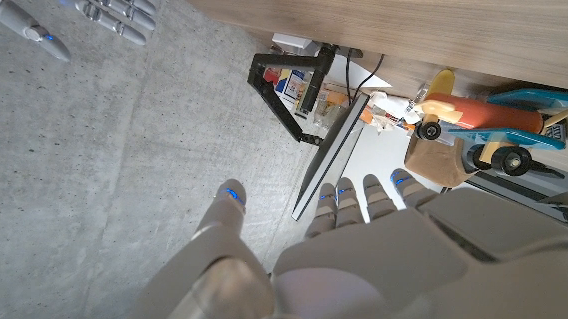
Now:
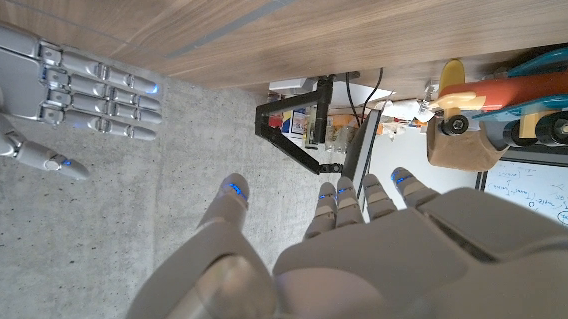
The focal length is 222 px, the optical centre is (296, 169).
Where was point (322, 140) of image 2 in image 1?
[309, 108]
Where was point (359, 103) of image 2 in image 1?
[355, 85]
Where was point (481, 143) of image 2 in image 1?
[454, 161]
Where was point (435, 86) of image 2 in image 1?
[426, 90]
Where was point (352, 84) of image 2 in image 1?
[352, 62]
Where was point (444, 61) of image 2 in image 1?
[440, 68]
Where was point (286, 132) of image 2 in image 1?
[279, 91]
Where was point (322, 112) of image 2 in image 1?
[316, 80]
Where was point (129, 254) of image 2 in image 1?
[94, 161]
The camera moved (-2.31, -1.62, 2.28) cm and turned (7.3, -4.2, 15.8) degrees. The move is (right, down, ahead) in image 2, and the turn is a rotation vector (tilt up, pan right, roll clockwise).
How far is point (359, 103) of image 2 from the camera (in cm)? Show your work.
Match in image 1: (355, 85)
Lens distortion: small, but non-square pixels can throw off triangulation
Estimated depth ≈ 90.5 cm
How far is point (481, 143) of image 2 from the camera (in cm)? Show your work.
Match in image 1: (454, 161)
Lens distortion: small
With the camera's turn undone = (454, 161) rotated by (-7.3, 4.2, -15.8) degrees = (473, 142)
Shift in x = 473 - 481 = -8 px, too small to triangulate
Estimated depth ≈ 129.9 cm
